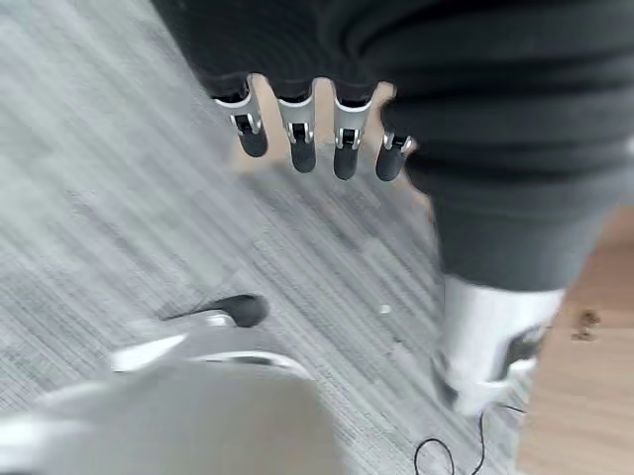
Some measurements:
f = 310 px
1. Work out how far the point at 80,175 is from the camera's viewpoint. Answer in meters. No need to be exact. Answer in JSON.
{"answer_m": 0.54}
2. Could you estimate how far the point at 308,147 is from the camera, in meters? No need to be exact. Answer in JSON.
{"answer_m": 0.18}
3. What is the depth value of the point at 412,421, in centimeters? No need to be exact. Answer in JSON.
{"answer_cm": 74}
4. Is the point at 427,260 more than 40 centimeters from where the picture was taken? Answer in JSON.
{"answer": true}
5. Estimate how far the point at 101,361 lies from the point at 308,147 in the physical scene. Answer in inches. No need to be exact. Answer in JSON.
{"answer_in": 21}
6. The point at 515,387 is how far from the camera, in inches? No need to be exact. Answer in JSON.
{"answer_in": 35}
